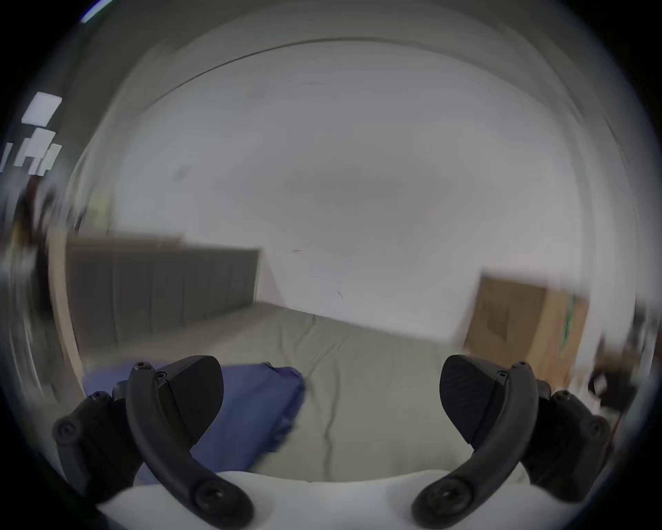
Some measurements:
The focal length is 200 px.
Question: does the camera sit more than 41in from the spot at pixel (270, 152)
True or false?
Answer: true

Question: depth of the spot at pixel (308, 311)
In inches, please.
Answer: 50.5in

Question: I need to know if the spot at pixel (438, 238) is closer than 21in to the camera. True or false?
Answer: false

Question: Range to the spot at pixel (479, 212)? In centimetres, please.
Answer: 108.1cm

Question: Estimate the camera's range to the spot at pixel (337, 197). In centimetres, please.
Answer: 125.3cm

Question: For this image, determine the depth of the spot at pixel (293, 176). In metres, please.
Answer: 1.298m

